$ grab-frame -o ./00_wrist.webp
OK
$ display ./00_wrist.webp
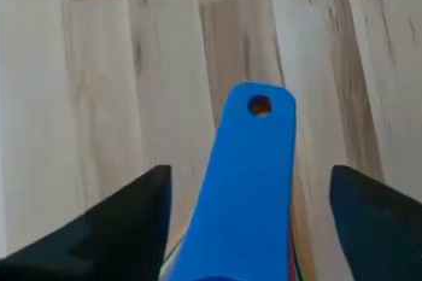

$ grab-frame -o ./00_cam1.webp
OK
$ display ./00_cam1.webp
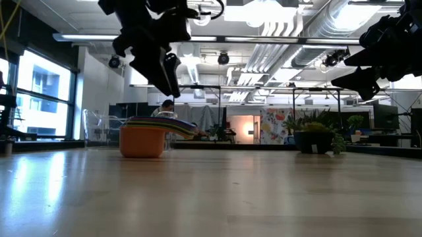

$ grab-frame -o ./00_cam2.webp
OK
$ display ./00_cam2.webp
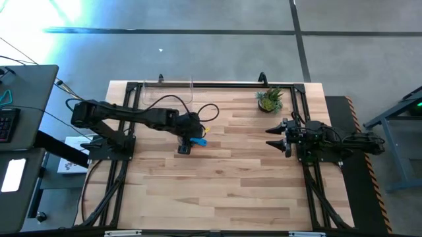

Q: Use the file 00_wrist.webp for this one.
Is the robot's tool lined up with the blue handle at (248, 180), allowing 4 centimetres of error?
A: Yep
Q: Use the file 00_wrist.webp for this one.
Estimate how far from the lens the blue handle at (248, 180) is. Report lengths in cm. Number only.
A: 15.4
